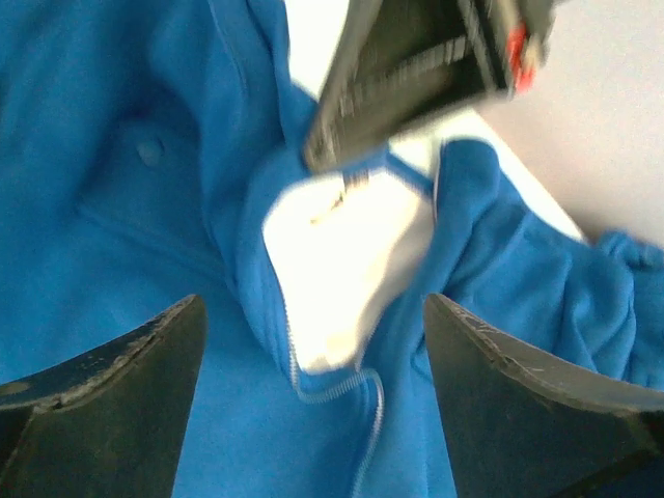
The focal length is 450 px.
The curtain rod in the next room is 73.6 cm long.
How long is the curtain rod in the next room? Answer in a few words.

73.6 cm

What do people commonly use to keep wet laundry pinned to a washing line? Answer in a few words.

Clothes pegs

Depth estimate for the point near (35, 260), please. (Unit: inches) Digits only.

9

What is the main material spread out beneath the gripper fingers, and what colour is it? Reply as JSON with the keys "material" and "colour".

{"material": "fabric", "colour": "blue"}

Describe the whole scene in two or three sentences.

Rumpled blue fabric fills much of the view, with a pale, whitish area showing through a gap in its folds. Two dark gripper fingers reach in from the lower corners, and a blurry dark object with a small red spot is at the top.

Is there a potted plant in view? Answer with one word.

No

